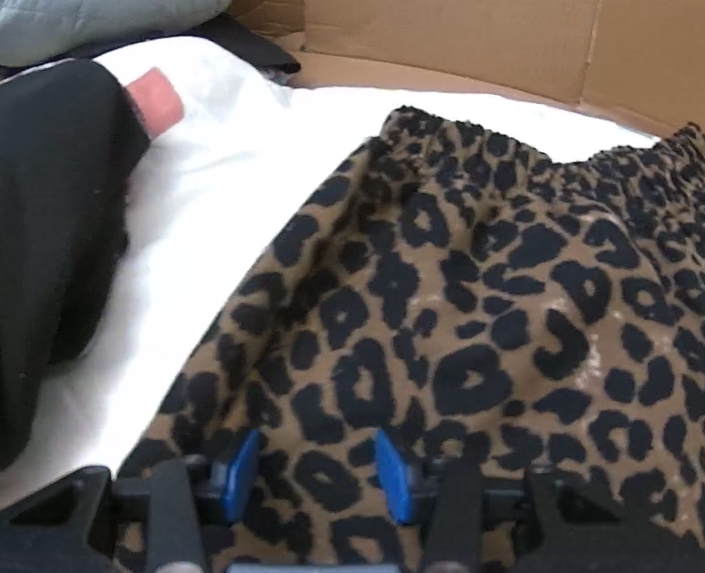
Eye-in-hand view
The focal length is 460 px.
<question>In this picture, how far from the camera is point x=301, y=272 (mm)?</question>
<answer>171 mm from the camera.</answer>
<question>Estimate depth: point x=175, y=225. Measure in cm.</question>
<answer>The depth is 22.0 cm.</answer>
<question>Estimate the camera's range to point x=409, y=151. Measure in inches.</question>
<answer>Point x=409, y=151 sits about 8.8 in away.</answer>
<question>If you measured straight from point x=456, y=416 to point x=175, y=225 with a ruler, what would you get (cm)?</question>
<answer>~16.2 cm</answer>
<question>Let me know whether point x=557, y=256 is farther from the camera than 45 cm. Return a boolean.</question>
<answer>False</answer>
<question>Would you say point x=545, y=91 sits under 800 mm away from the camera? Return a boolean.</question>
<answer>True</answer>
